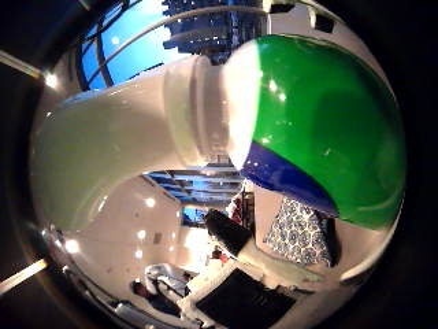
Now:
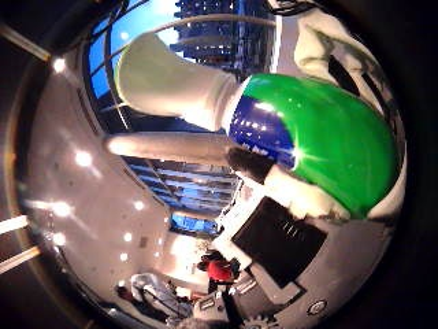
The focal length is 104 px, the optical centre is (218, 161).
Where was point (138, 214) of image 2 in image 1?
[150, 211]
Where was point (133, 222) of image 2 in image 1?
[146, 220]
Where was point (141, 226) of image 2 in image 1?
[154, 223]
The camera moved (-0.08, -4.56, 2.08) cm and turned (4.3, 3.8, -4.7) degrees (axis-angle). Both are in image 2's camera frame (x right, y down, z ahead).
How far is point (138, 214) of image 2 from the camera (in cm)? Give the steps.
Same point in image 1: (150, 211)
Lens distortion: too large to triangulate
Depth by eye ≈ 357.1 cm
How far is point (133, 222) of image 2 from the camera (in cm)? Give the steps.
Same point in image 1: (146, 220)
Lens distortion: too large to triangulate
Depth by eye ≈ 316.8 cm
